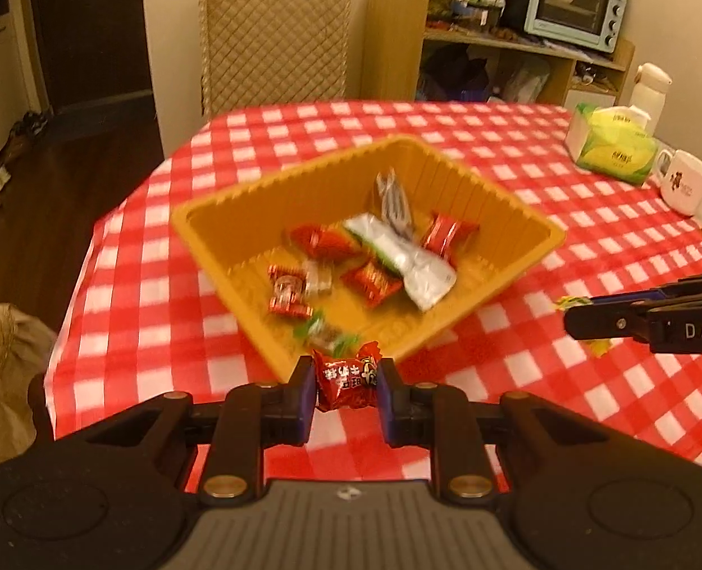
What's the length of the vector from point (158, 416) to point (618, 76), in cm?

Roughly 174.3 cm

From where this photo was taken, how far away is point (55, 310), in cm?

Roughly 120.1 cm

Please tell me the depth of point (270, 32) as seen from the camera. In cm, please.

Roughly 100.5 cm

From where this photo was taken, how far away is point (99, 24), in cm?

Roughly 201.4 cm

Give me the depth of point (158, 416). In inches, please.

Roughly 3.4 in

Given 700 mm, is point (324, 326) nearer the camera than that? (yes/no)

Yes

